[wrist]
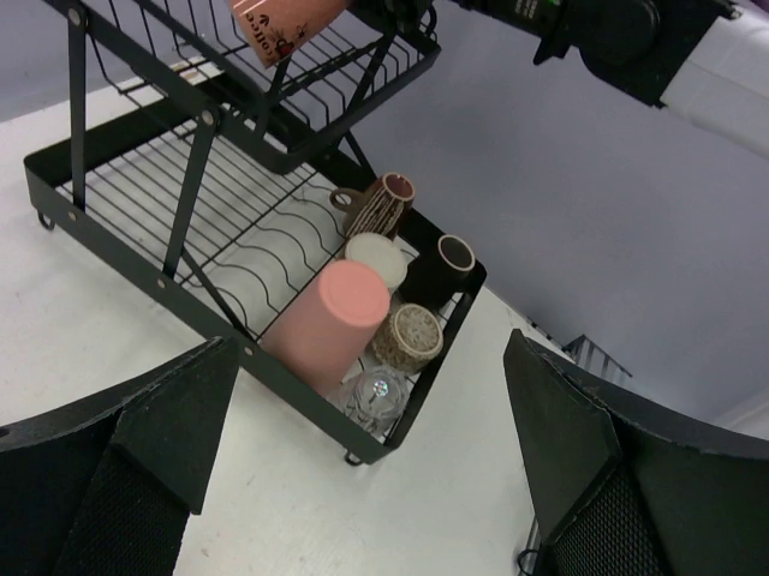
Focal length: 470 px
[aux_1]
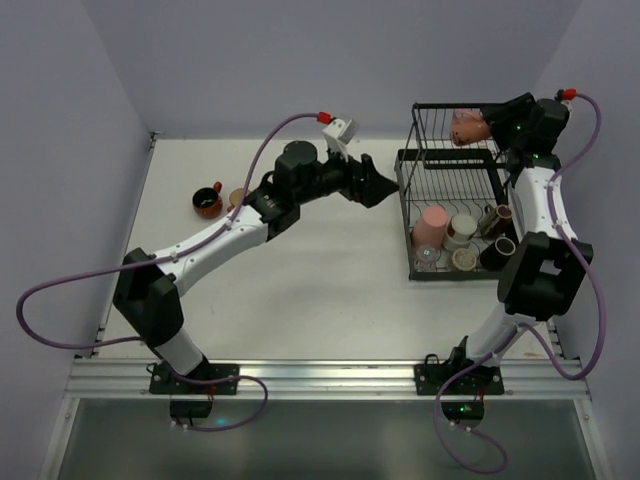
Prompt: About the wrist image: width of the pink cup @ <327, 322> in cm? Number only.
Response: 6.5

